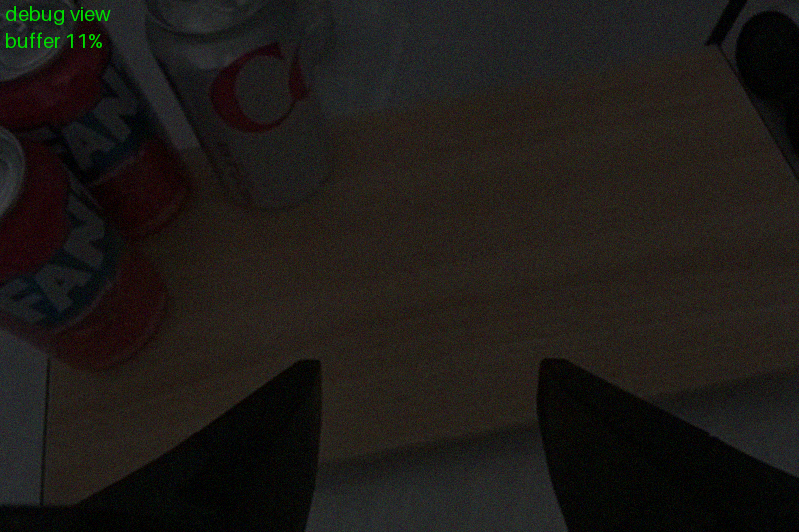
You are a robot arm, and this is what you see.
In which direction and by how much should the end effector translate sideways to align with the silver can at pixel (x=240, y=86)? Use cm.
left by 6.4 centimetres

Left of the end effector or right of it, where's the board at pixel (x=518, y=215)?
right

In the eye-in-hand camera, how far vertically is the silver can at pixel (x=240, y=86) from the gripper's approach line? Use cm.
up by 4.4 centimetres

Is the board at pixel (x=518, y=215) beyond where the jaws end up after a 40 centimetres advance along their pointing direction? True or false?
false

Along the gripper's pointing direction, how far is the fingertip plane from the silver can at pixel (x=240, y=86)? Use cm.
16.6 centimetres

